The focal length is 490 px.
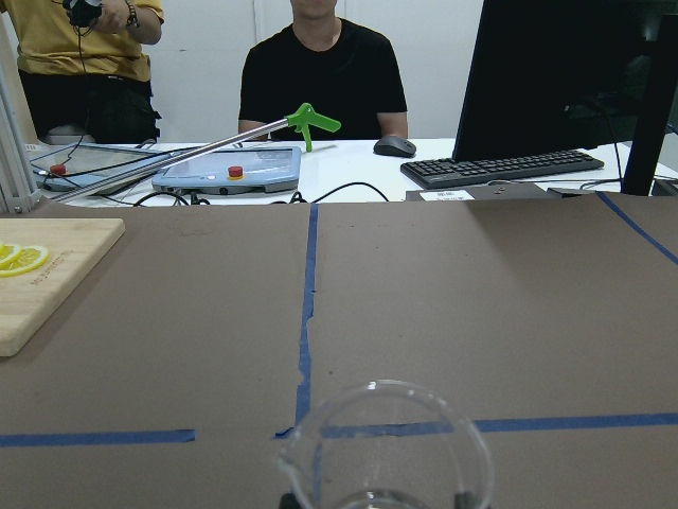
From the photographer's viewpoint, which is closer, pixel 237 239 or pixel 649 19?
pixel 237 239

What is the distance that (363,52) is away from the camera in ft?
4.625

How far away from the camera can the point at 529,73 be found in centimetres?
68.3

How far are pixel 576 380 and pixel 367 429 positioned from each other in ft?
0.665

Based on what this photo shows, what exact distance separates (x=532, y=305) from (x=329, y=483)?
0.302m

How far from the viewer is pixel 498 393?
0.362 m

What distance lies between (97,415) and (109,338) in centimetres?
9.0

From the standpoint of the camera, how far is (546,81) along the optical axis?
0.700 metres

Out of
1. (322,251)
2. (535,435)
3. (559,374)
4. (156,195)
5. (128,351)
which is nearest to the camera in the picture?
(535,435)

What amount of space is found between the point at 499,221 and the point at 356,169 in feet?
1.784

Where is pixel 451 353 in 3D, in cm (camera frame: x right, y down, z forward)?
(9.1, 8.3, 40.2)

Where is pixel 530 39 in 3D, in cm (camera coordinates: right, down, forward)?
(25.4, -28.5, 65.5)

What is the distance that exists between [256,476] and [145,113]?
1414 millimetres

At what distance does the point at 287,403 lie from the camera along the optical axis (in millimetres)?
354

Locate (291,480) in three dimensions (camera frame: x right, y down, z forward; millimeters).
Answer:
(-26, 121, 260)

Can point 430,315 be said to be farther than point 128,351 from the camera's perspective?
Yes

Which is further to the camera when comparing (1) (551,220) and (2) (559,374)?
(1) (551,220)

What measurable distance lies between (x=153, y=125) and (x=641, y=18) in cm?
127.1

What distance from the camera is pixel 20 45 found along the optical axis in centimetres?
157.8

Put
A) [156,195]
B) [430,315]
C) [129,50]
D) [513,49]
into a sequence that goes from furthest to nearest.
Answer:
[129,50], [156,195], [513,49], [430,315]

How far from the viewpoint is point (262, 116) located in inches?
57.77

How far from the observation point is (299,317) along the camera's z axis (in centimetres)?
44.6

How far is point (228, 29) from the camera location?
7.558ft
